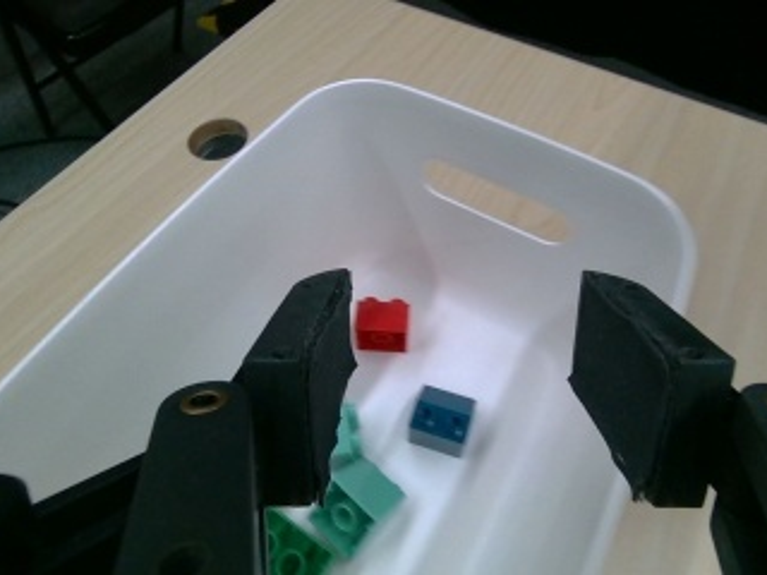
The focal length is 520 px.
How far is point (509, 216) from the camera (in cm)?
38.9
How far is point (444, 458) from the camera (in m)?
0.294
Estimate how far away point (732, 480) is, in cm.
6.7
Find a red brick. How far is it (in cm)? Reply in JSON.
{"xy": [379, 324], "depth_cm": 31.3}
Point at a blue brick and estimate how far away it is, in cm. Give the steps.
Location: (442, 420)
Edge pixels: (412, 411), (469, 430)
Apparent size = sqrt((469 - 412)^2 + (430 - 411)^2) = 60 px
Actual size ≈ 3.2 cm
Distance = focal length * actual size / apparent size = 520 * 3.2 / 60 = 27.7 cm
